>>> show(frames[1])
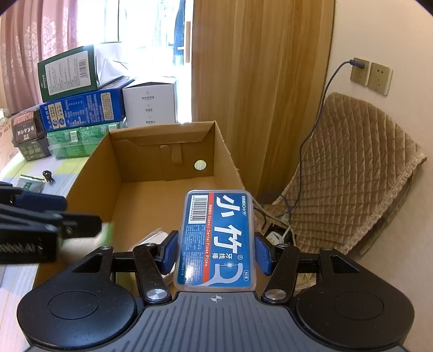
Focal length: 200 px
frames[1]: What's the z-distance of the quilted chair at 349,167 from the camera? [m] 0.494 metres
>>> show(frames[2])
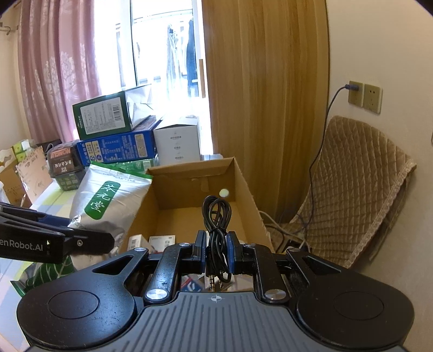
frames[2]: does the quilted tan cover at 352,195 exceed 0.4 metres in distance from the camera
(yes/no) Yes
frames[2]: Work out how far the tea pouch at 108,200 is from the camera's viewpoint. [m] 0.172 metres
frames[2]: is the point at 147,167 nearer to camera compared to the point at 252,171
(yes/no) Yes
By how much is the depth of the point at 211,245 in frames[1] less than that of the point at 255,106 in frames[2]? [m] 0.595 metres
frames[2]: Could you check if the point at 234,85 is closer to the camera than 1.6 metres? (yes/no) Yes
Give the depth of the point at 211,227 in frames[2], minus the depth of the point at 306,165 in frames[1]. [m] -0.545 metres
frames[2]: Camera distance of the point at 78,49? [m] 1.051 metres
